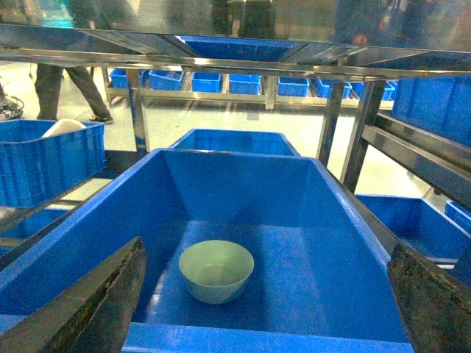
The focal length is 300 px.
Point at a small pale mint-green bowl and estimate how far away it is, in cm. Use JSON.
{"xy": [216, 268], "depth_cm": 52.4}
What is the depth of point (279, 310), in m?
0.447
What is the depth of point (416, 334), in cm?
8.7
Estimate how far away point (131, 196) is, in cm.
47.1
